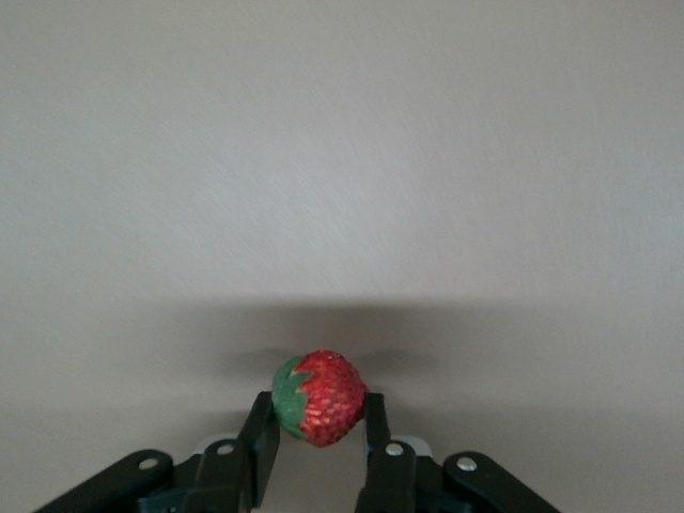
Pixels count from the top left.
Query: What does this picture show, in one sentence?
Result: It shows a black two-fingered gripper holding a strawberry in front of a plain, pale grey surface.
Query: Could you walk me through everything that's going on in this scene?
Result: Two black gripper fingers reach in from the bottom of the view and hold a red strawberry with a green leafy cap between their tips. Behind them is a plain, pale grey surface with soft shadows near the gripper. Nothing else is in view.
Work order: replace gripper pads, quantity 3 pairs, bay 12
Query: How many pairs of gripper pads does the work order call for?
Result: The work order calls for 3 pairs of gripper pads.
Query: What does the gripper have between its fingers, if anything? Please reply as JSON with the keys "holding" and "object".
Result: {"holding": true, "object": "strawberry"}
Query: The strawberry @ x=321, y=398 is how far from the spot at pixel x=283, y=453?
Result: about 52 millimeters
